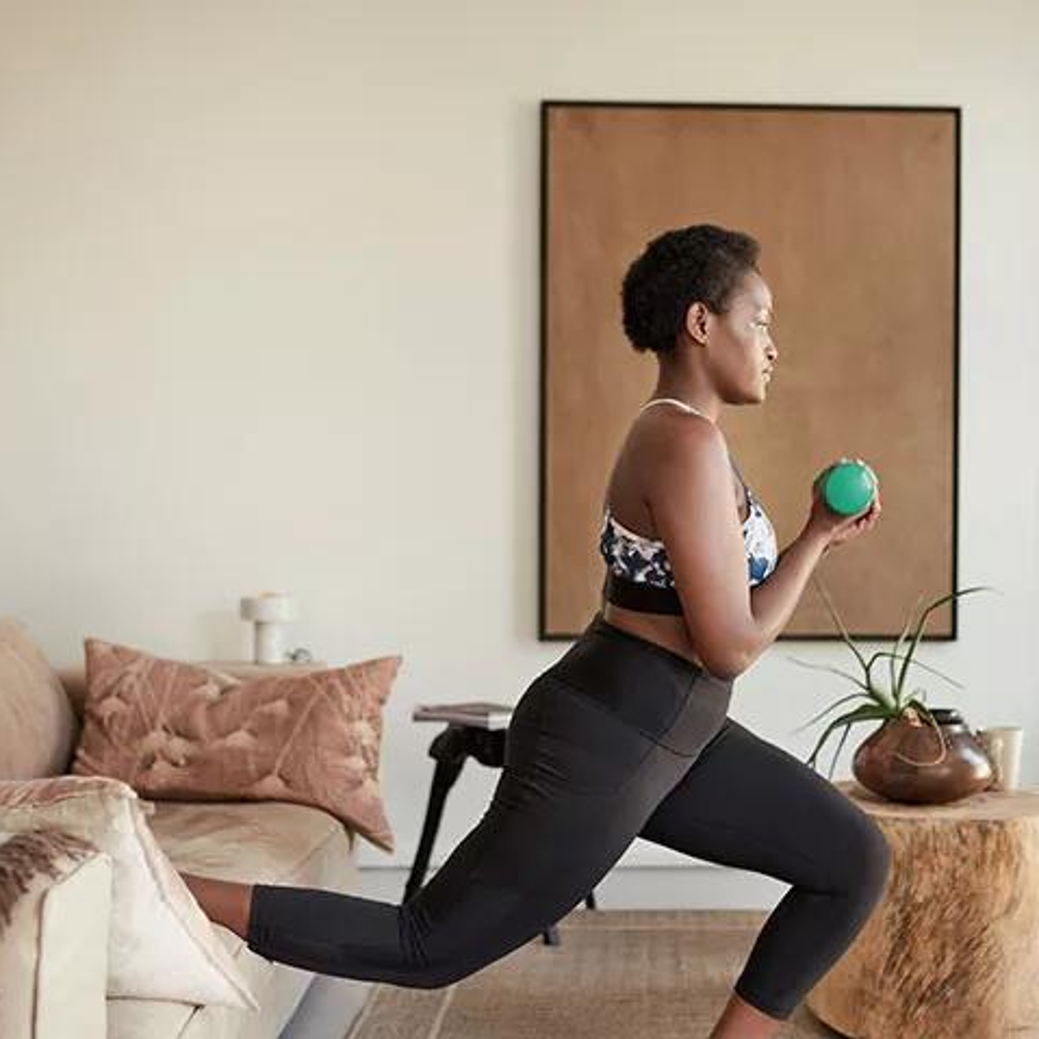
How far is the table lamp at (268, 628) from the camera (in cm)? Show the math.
Edges: (265, 592), (265, 665)
Actual size ≈ 20.3 cm
Size in the image = 665 − 592 = 73 px
Focal length ≈ 1560 px
Distance from the camera = focal length × actual size ÷ size in the image = 1560 × 20.3 ÷ 73 = 433.8 cm
